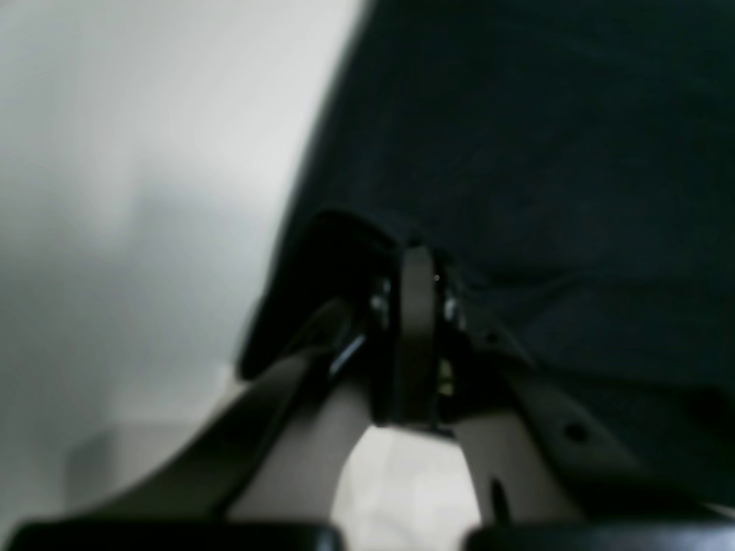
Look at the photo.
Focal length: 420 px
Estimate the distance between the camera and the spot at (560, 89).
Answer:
20.5 centimetres
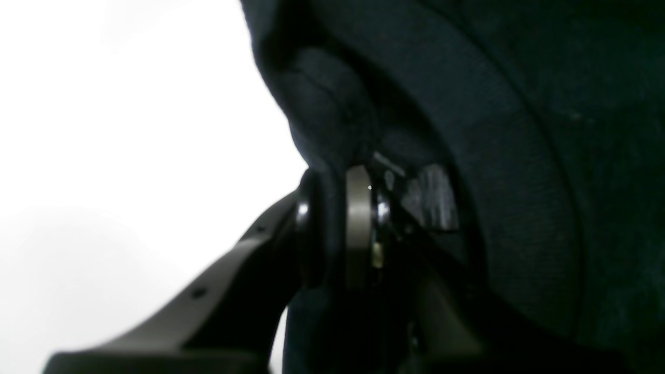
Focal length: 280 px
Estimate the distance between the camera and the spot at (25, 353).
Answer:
20.4 centimetres
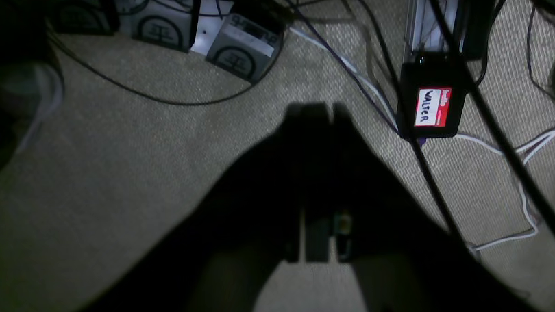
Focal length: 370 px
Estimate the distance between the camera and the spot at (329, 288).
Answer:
106.9 centimetres
